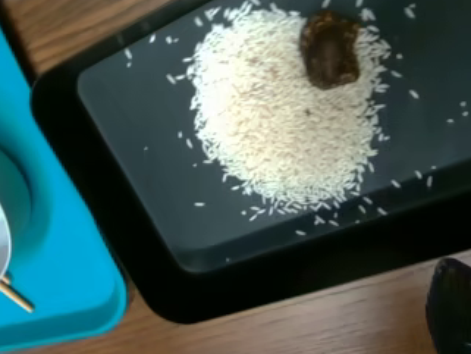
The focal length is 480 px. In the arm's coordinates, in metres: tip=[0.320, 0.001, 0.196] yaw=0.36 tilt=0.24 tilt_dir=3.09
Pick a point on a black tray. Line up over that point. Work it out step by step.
Black tray: at (213, 263)
Spot straight below the gripper: (274, 61)
Offset right in the image ~ -0.035 m
Offset up in the image ~ -0.152 m
Image right, in the arm's axes = (cos(yaw), sin(yaw)) = (cos(0.36), sin(0.36)) = (0.936, 0.352)
Image up, in the arm's axes = (-sin(yaw), cos(yaw)) = (-0.352, 0.936)
Move = offset right * image right + offset up * image up = -0.035 * (0.936, 0.352) + (-0.152) * (-0.352, 0.936) = (0.021, -0.155) m
Target = tip + move = (0.320, 0.001) + (0.021, -0.155) = (0.341, -0.154) m
Length of the move = sqrt(0.021**2 + (-0.155)**2) = 0.156 m
Lined up already (within 0.02 m)? 0.156 >= 0.02, so no
